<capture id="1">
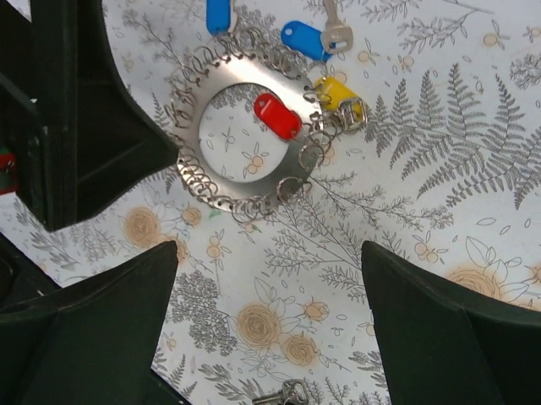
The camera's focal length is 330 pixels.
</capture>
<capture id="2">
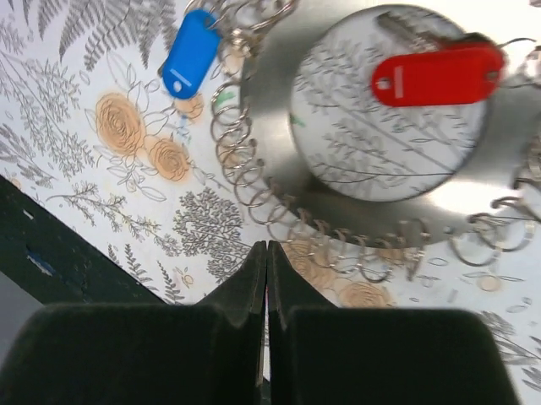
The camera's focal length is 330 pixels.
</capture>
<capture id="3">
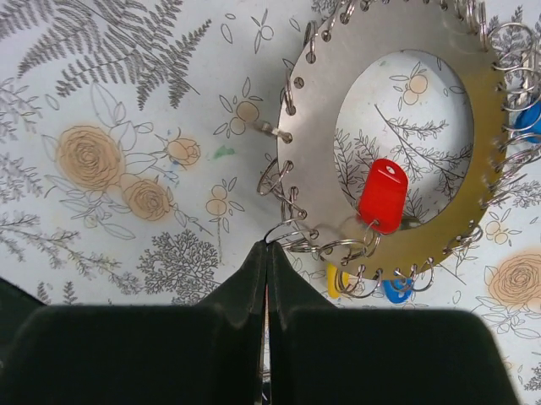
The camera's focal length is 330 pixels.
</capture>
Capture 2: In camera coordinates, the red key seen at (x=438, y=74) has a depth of 5.2 inches.
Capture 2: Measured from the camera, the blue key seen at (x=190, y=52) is 6.7 inches away.
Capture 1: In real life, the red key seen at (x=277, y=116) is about 1.9 inches long.
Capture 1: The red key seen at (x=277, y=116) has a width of 0.9 inches.
